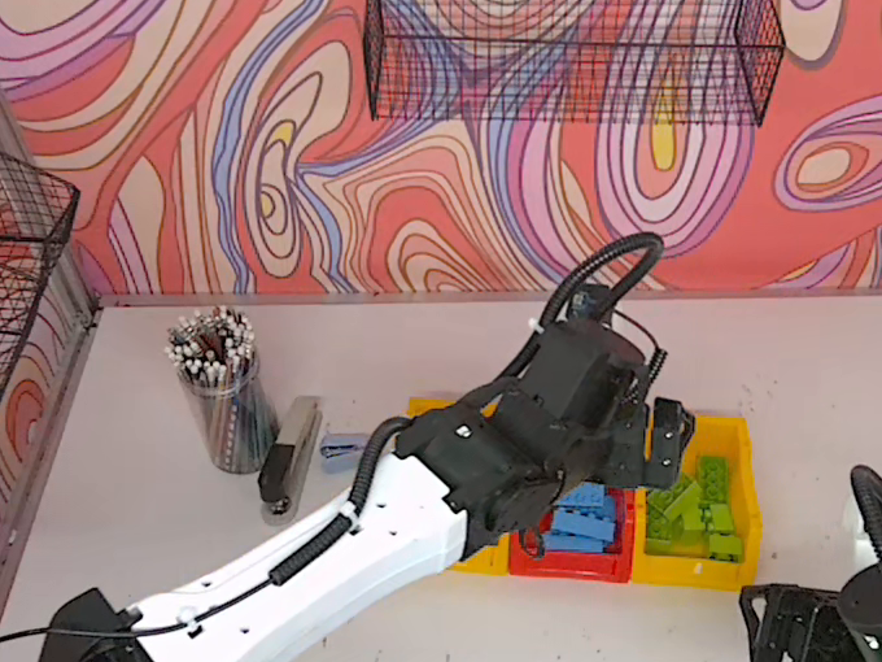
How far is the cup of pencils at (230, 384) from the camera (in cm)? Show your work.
Edges: (194, 312), (266, 457)
Actual size ≈ 17.6 cm
Apparent size = √((266 − 194)² + (457 − 312)²) = 162 px
Focal length ≈ 950 px
Distance from the camera = focal length × actual size ÷ apparent size = 950 × 17.6 ÷ 162 = 103.2 cm
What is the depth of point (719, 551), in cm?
95.6
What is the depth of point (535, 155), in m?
1.137
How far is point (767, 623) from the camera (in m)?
0.649
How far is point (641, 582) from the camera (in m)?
0.946
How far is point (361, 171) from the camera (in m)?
1.150
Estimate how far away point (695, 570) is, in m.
0.944
